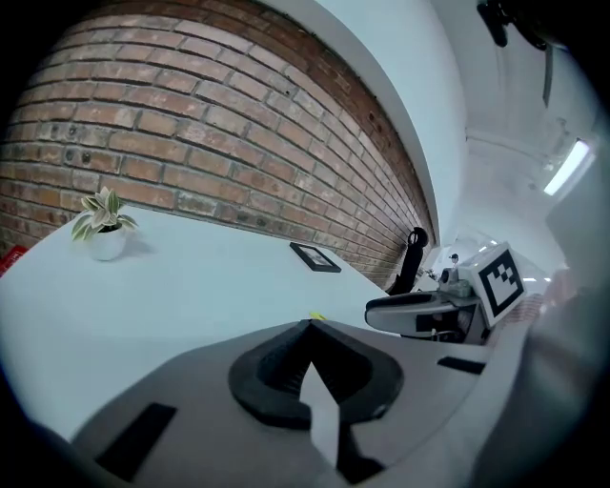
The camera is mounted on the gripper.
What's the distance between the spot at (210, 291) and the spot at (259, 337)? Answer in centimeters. The distance from the spot at (210, 291) to the spot at (259, 337) is 13.1cm.
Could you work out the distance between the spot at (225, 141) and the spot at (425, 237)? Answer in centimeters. The distance of the spot at (225, 141) from the spot at (425, 237) is about 138.0cm.
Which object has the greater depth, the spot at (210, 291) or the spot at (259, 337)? Comparing the spot at (210, 291) with the spot at (259, 337), the object at greater depth is the spot at (210, 291).
